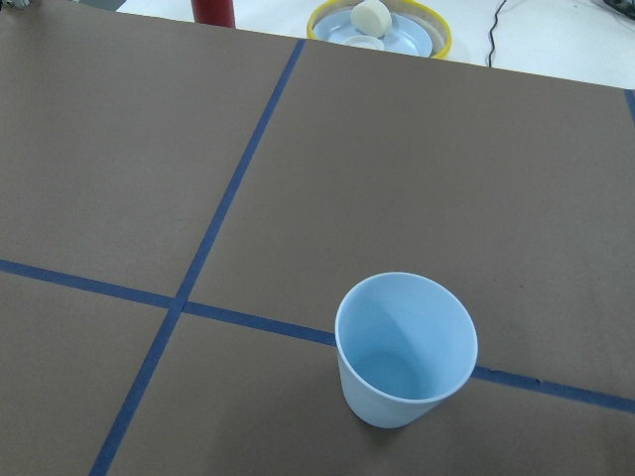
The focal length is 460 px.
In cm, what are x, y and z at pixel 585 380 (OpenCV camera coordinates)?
(19.2, 10.0, 32.8)

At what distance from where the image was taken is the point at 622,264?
38.9cm

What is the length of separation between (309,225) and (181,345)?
0.147 m

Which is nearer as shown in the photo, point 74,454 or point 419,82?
point 74,454

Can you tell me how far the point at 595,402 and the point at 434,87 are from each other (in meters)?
0.365

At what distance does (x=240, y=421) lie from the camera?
30.5cm

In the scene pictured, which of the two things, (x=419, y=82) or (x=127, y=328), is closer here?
(x=127, y=328)

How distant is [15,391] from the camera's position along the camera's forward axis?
12.29 inches

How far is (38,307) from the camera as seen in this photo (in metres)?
0.351

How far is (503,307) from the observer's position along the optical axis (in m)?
0.363

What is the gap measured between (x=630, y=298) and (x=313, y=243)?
0.854 ft

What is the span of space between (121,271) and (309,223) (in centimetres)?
16.1

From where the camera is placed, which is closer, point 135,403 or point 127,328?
point 135,403

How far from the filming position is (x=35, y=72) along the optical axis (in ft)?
1.754

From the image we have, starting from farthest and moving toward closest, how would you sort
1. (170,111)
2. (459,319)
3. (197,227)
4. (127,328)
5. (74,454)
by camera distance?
(170,111) → (197,227) → (127,328) → (74,454) → (459,319)

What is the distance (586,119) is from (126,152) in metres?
0.491

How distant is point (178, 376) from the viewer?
0.322 metres

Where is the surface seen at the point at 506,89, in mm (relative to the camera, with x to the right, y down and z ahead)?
(220, -175, 535)

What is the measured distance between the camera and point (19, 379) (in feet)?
1.041

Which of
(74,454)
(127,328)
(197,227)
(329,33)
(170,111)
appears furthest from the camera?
(329,33)

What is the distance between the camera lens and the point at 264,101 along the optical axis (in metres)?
0.512

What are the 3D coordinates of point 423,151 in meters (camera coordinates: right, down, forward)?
(0.108, -0.091, 0.470)

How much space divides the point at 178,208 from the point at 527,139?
361 millimetres
